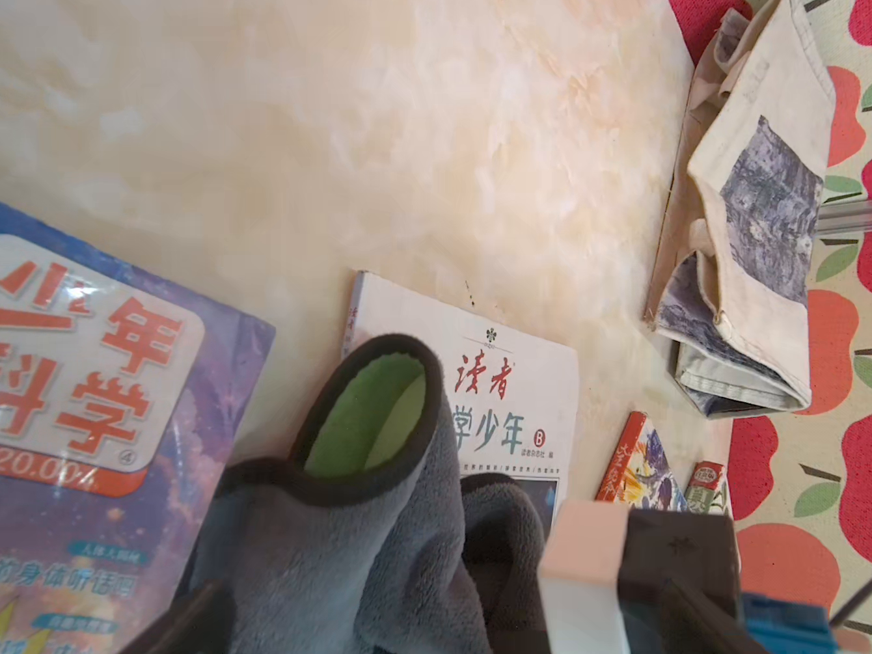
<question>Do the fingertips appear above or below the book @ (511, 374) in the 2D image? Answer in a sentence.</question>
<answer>In the 2D image, the fingertips are below the book @ (511, 374).</answer>
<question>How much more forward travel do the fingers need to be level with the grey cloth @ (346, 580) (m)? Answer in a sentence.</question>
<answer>Depth-wise, along the approach, the grey cloth @ (346, 580) lies in front of the fingers by 0.033 m.</answer>
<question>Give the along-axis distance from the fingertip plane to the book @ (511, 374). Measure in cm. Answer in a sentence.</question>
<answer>Looking down the gripper's axis, the fingertips are behind the book @ (511, 374) by 17.2 cm.</answer>
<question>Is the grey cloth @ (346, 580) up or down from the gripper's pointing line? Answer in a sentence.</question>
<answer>To aim directly at the grey cloth @ (346, 580), the end effector must shift, in its own frame, down.</answer>
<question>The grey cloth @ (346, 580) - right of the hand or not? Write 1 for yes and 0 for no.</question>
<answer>0</answer>
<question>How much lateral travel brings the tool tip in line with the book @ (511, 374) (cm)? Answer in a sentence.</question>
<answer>The left/right gap between the gripper fingers and the book @ (511, 374) measures 4.1 cm right.</answer>
